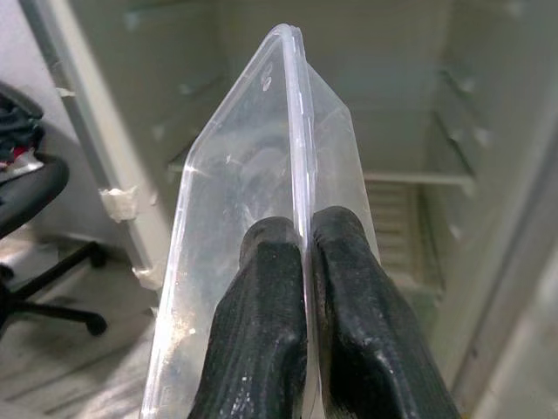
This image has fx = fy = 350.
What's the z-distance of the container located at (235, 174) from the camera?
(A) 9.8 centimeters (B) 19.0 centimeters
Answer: B
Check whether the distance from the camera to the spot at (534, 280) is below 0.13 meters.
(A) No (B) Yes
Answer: A
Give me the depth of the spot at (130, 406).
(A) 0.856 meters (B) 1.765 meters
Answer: A
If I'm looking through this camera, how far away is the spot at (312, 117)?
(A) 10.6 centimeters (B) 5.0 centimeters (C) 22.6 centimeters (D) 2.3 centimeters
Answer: A
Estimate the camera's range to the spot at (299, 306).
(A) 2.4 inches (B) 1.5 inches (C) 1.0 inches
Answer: A
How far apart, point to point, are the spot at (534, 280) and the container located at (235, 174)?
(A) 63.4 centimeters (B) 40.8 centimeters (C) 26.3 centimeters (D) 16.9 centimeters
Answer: C
